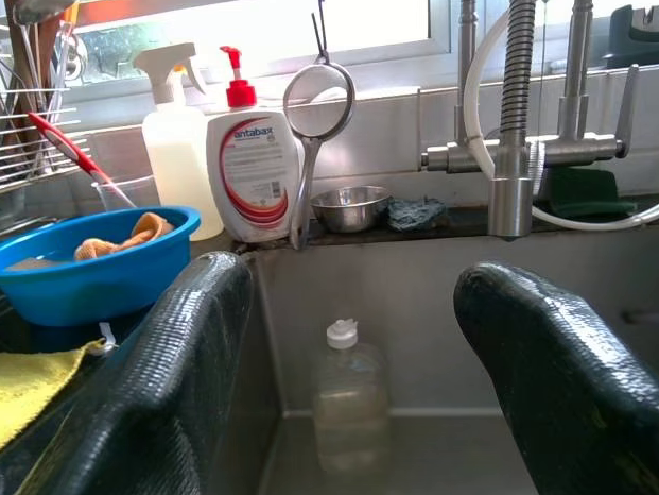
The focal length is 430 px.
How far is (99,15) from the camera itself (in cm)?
46.4

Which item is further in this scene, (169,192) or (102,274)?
(169,192)

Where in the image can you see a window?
(253, 21)

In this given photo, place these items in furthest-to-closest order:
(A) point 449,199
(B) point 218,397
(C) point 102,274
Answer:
(A) point 449,199 > (C) point 102,274 > (B) point 218,397

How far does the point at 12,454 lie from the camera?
195 mm

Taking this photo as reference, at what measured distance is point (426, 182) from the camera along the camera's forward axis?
1.491ft

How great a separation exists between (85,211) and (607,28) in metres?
0.622

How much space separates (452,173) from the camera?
0.415m

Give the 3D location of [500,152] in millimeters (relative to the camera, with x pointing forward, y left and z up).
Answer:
(239, -96, 53)

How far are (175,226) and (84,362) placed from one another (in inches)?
6.30

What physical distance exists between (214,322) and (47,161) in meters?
0.444

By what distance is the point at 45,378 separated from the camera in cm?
24.4

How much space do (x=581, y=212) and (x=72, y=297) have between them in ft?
1.392

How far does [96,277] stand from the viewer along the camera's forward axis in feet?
0.937

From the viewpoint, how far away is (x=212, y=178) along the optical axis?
43.2 centimetres

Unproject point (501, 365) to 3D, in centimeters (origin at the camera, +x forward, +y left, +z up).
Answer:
(8.6, -3.5, -2.4)

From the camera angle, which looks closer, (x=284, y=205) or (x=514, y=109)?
(x=514, y=109)

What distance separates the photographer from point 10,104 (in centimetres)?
38.6
